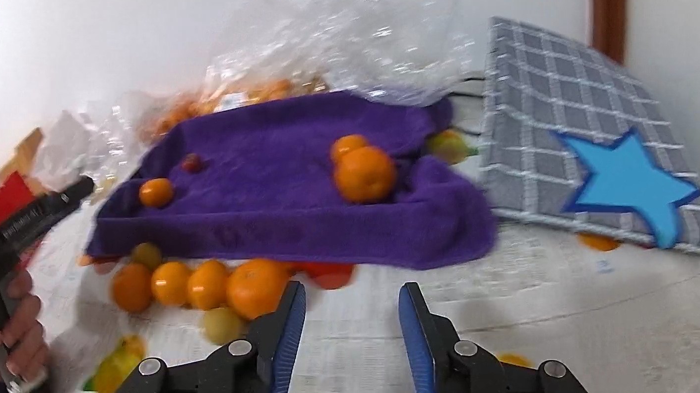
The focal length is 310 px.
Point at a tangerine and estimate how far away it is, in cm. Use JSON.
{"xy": [365, 176], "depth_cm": 21.3}
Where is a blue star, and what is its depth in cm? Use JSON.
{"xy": [613, 191], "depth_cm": 17.0}
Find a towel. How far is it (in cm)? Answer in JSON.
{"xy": [263, 196], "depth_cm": 26.6}
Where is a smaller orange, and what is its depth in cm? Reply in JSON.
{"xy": [156, 194], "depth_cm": 27.2}
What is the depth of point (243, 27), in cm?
40.0
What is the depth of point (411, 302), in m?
0.10
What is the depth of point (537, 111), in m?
0.25
